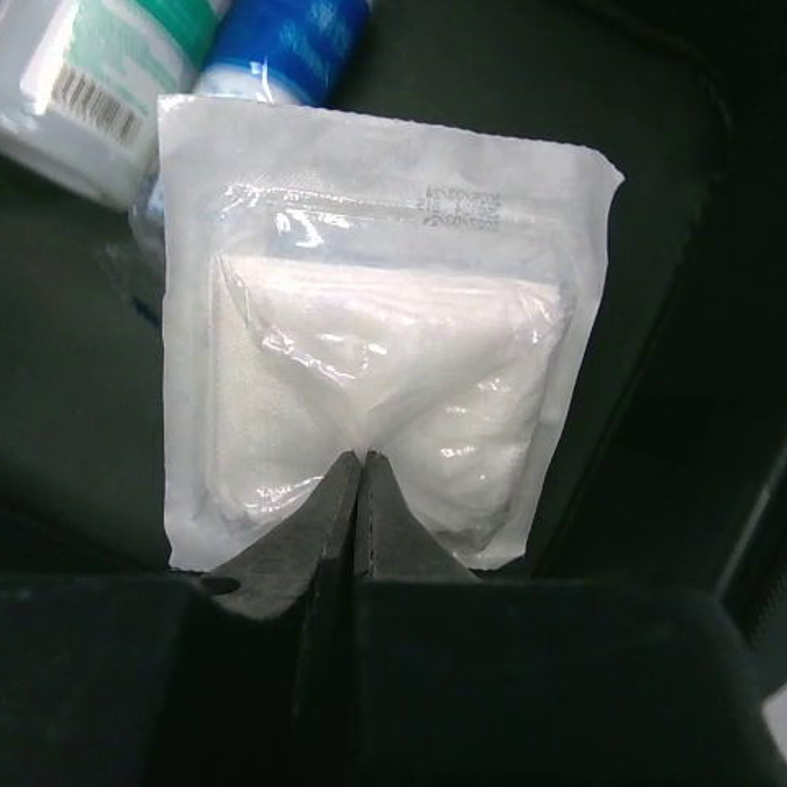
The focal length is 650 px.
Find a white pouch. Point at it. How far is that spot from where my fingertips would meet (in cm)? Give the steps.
Where the fingertips would meet: pixel (363, 470), depth ~ 14.9 cm
White pouch: pixel (386, 282), depth ~ 12.9 cm
Ahead = object depth - fingertip depth = 12.9 - 14.9 = -2.0 cm
Right of the fingertips ~ 0.5 cm
Down from the fingertips ~ -4.0 cm
Straight-line distance = sqrt(ahead**2 + right**2 + down**2) = sqrt((-2.0)**2 + 0.5**2 + (-4.0)**2) = 4.5 cm
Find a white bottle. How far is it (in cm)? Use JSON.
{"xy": [58, 86], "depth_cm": 13.9}
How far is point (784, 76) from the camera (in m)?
0.165
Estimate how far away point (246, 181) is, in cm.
12.2
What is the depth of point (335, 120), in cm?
11.9
